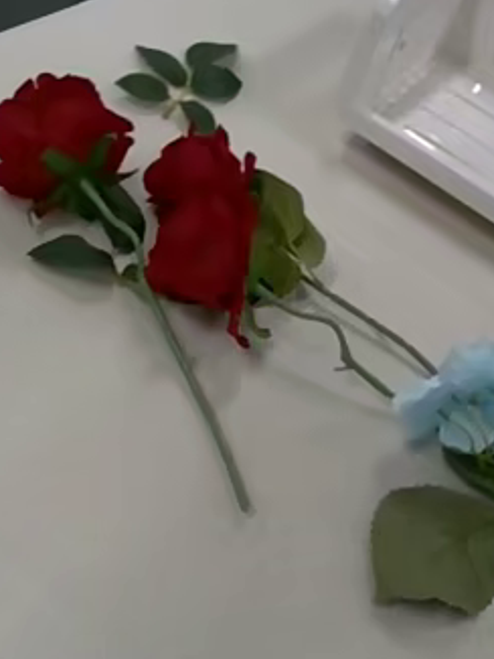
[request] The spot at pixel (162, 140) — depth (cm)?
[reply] 64.3
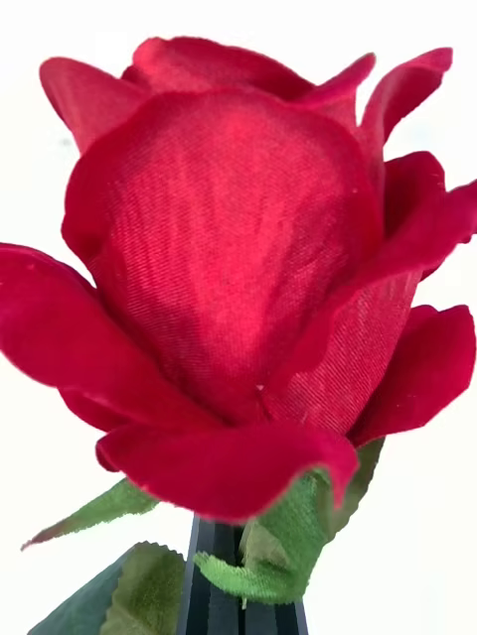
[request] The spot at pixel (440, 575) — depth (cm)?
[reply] 24.9
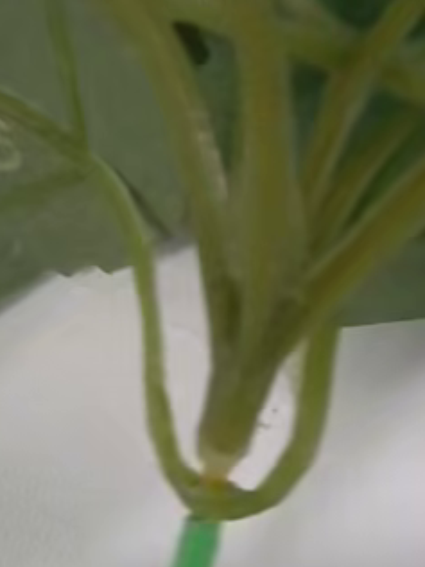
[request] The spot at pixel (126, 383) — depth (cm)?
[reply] 8.4
